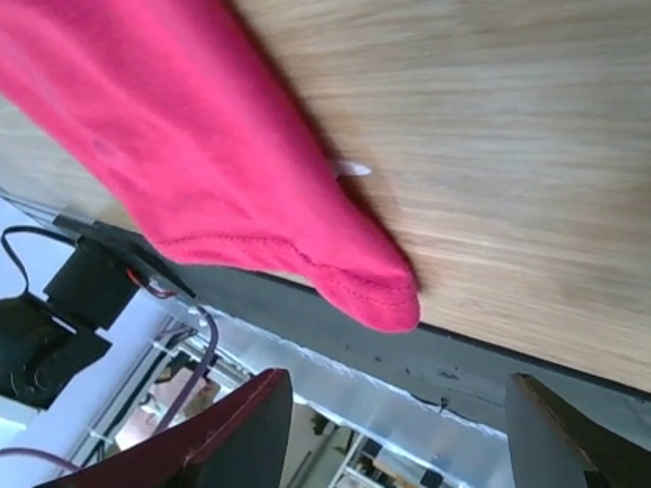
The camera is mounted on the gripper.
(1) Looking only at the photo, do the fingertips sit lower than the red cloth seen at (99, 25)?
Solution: Yes
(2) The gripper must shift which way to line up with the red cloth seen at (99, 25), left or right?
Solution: Left
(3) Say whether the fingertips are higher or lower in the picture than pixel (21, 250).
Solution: Lower
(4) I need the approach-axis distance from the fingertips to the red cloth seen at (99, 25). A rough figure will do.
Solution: 2 in
